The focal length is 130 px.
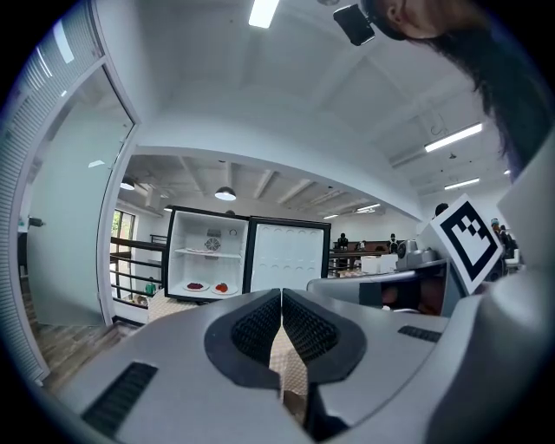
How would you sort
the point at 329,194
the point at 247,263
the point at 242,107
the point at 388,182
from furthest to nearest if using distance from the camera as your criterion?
1. the point at 329,194
2. the point at 388,182
3. the point at 242,107
4. the point at 247,263

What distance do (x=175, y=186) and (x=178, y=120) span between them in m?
3.563

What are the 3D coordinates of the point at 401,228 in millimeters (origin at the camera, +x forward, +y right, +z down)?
(3911, 4621, 204)

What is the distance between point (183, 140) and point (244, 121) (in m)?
0.919

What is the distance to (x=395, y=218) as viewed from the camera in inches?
163.87

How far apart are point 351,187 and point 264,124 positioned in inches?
73.11

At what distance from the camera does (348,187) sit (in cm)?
222.5

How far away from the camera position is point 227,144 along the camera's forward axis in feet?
4.991

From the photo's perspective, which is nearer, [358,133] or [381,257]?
[381,257]

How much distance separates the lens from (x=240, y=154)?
1557 millimetres

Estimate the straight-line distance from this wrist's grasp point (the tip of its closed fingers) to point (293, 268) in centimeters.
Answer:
54.0

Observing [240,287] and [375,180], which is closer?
[240,287]

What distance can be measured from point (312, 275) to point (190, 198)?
5495 millimetres

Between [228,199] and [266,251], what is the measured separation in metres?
2.810

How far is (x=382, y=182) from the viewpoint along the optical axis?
8.658 feet

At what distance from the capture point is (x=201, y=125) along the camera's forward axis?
1.429 meters

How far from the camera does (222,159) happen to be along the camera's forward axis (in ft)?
5.270

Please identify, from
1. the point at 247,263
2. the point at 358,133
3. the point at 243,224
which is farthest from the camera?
the point at 358,133

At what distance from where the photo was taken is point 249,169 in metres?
3.934

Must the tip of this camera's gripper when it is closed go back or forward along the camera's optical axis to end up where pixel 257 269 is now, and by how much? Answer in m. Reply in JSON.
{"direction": "forward", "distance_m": 0.500}

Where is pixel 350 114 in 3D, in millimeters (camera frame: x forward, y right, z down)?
(1977, 1433, -2194)

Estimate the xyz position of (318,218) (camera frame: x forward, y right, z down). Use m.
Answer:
(5.457, 1.684, -0.178)

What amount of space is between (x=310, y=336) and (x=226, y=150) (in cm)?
189.1

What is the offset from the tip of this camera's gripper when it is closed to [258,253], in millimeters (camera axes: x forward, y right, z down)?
(512, -107, 95)

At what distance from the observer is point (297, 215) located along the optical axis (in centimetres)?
555.8

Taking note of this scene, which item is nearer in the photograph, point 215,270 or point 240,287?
point 240,287

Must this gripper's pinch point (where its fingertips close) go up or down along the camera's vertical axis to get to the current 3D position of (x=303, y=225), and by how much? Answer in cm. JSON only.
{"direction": "up", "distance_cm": 3.9}
